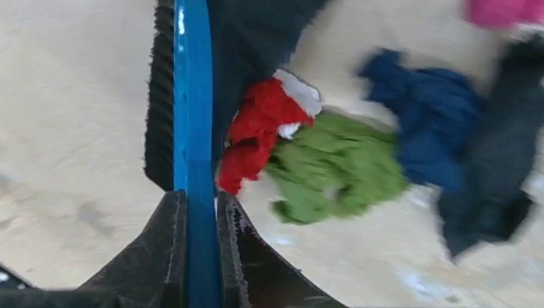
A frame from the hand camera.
(1) In terms of distance from the camera, does the point at x=71, y=273 exceed the point at x=402, y=228?
a. No b. Yes
Solution: b.
(2) In terms of depth, which comes first from the camera: the point at x=229, y=94 or the point at x=382, y=277?
a. the point at x=229, y=94 b. the point at x=382, y=277
Solution: a.
(3) distance the point at x=448, y=48 and the point at x=113, y=156
a. 312 mm b. 75 mm c. 153 mm
Solution: c.
(4) How far back from the lens is the point at x=113, y=156?
a. 244 mm b. 61 mm c. 487 mm d. 122 mm
Solution: a.
(5) How far off is the point at x=448, y=48 from whoever took this picture?
a. 1827 mm b. 197 mm c. 414 mm d. 870 mm
Solution: b.
(6) Estimate how far from the lens the point at x=297, y=55 is.
a. 101 mm b. 208 mm c. 49 mm d. 429 mm
Solution: b.
